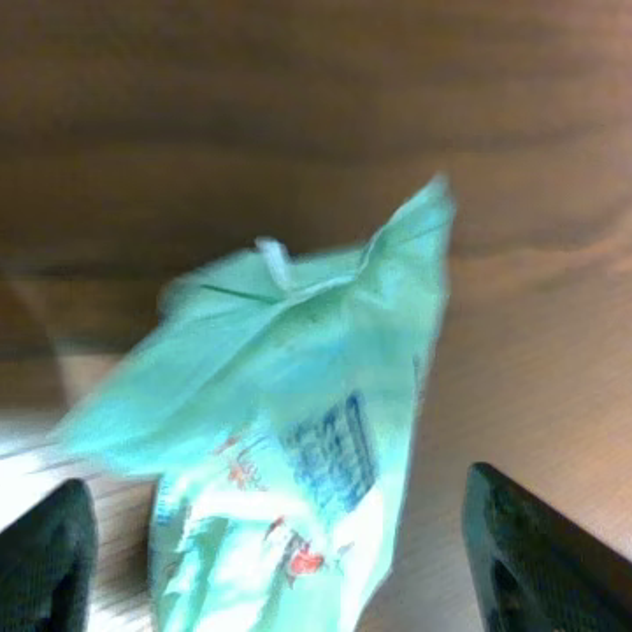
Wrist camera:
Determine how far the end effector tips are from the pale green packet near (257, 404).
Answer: 0.024 meters
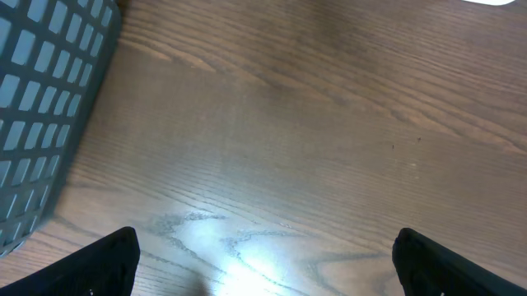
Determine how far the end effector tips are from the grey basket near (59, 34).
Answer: 0.270 meters
